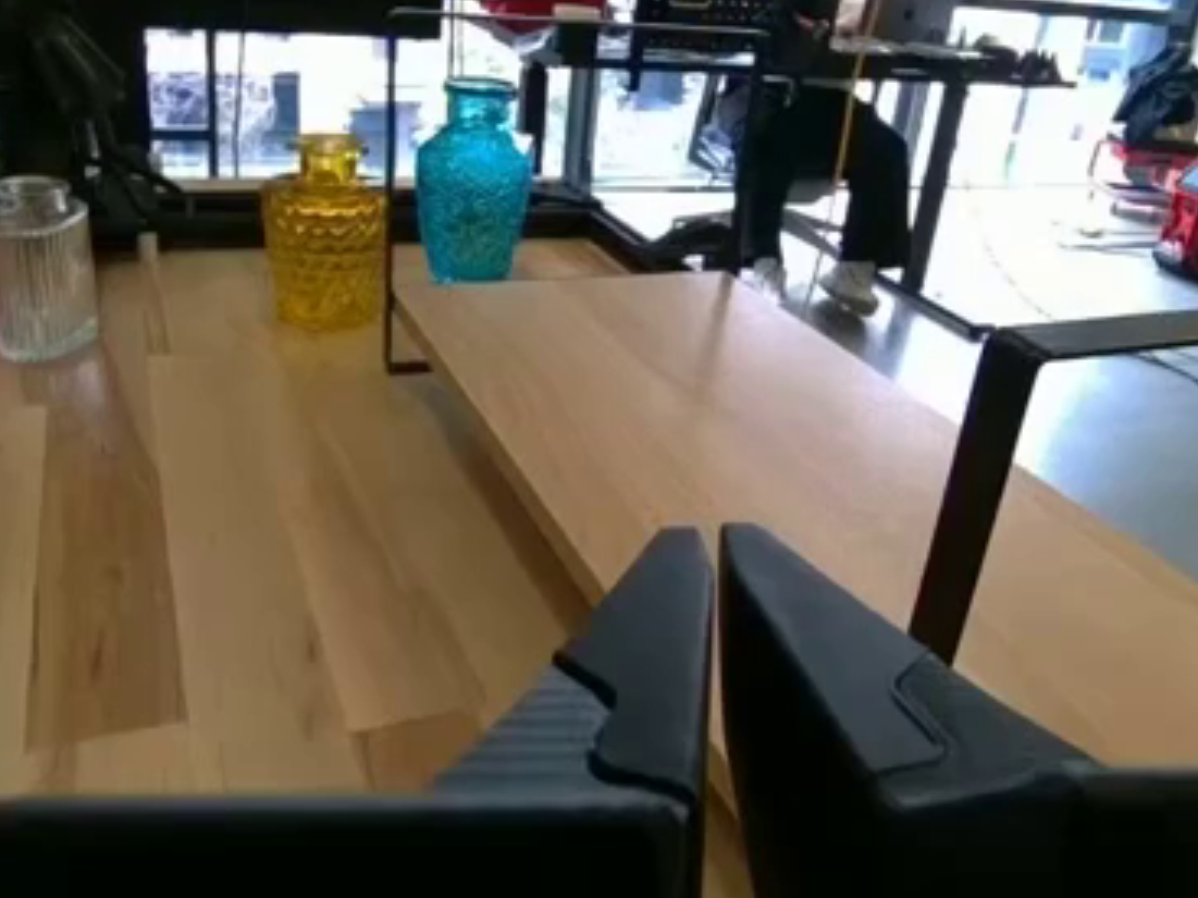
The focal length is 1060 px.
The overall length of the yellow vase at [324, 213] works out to eleven centimetres.
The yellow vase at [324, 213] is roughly seven centimetres across.
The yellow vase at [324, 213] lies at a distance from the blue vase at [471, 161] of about ten centimetres.
